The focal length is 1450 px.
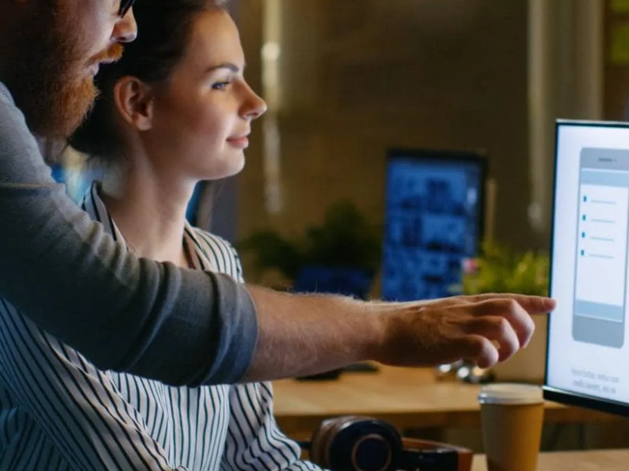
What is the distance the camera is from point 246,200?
153 inches

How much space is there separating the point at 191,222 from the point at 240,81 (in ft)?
4.07

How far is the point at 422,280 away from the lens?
3.21 m

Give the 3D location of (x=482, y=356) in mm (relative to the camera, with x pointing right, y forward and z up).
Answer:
(153, 1316, -110)

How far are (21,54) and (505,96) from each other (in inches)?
108

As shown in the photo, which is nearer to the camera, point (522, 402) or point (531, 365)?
point (522, 402)

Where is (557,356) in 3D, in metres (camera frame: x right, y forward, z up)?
(0.32, 1.93, -0.16)

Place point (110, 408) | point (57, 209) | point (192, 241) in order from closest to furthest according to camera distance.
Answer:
point (57, 209) < point (110, 408) < point (192, 241)

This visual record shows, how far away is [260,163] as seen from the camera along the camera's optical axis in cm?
390

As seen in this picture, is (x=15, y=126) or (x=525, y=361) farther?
(x=525, y=361)

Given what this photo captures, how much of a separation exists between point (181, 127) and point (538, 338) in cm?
110

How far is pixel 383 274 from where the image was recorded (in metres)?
3.38

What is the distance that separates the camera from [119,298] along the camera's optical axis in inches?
50.2

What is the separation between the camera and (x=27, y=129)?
52.6 inches

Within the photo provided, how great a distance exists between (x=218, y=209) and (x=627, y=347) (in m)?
2.13

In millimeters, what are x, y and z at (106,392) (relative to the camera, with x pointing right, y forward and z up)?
(-226, 1623, -172)

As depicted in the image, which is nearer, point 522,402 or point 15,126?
point 15,126

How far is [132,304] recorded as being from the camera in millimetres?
1275

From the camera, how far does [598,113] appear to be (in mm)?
4068

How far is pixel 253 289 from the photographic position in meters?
1.38

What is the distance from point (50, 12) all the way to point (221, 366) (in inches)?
16.9

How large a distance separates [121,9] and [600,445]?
259 centimetres

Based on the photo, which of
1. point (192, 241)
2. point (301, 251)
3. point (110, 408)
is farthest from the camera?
point (301, 251)
